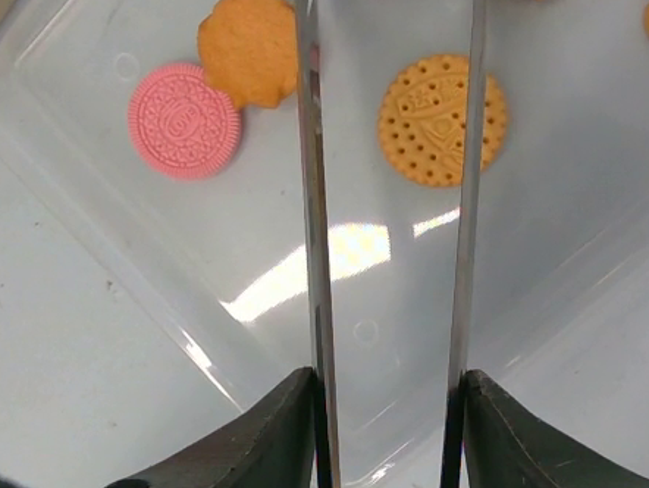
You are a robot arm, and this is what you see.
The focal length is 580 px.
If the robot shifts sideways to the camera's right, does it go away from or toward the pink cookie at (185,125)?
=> away from
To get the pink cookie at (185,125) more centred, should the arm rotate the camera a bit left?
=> yes
